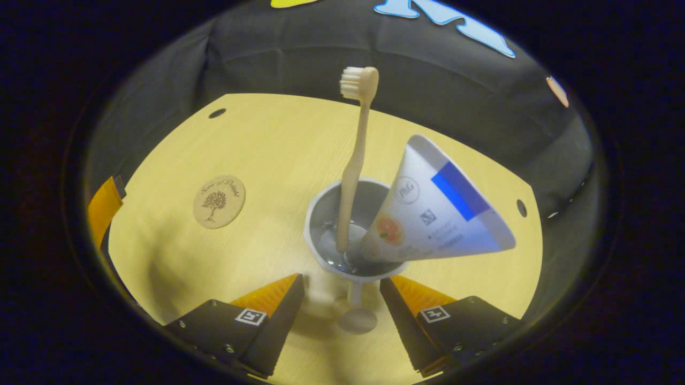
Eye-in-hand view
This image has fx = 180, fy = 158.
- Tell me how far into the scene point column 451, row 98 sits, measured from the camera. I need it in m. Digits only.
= 0.299
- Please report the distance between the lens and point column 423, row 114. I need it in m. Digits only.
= 0.379
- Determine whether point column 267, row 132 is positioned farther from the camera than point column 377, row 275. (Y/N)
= Y
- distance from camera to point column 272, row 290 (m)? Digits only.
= 0.104
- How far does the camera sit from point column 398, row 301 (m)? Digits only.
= 0.093
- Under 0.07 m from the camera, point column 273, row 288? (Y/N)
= N
